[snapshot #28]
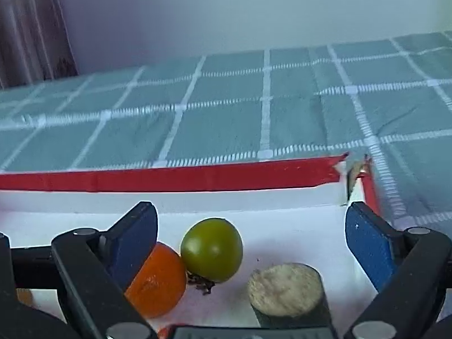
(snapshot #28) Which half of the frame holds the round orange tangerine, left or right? left
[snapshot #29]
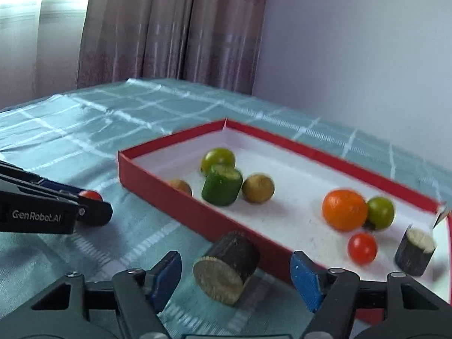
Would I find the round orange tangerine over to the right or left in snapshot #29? right
